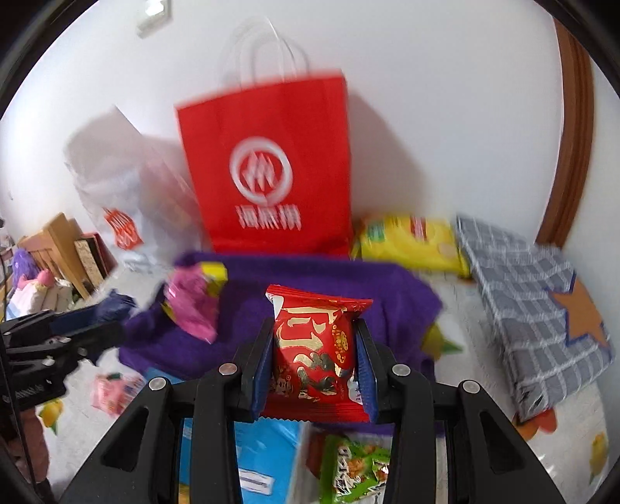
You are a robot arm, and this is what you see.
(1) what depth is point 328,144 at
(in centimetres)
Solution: Roughly 24.6 cm
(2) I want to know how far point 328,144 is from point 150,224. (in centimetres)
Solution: Roughly 29.6 cm
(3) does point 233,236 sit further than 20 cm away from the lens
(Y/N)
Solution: Y
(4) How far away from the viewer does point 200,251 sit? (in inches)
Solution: Roughly 14.1 in
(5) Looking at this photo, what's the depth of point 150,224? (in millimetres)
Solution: Roughly 314 mm
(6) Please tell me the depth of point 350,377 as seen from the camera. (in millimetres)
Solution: Roughly 92 mm
